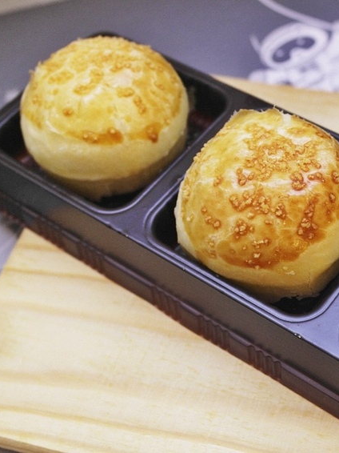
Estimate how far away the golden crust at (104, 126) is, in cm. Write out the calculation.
Edge pixels: (19, 116), (189, 116)
True span ≈ 5.7 cm
Apparent span = 189 − 19 = 170 px
Focal length ≈ 920 px
Depth = focal length × true span ÷ apparent span = 920 × 5.7 ÷ 170 = 30.8 cm
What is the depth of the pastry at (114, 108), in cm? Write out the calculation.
Edge pixels: (19, 115), (189, 115)
True span ≈ 5.7 cm
Apparent span = 189 − 19 = 170 px
Depth = focal length × true span ÷ apparent span = 920 × 5.7 ÷ 170 = 30.8 cm
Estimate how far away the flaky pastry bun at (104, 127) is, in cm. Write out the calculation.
Edge pixels: (19, 114), (189, 114)
True span ≈ 5.7 cm
Apparent span = 189 − 19 = 170 px
Depth = focal length × true span ÷ apparent span = 920 × 5.7 ÷ 170 = 30.8 cm
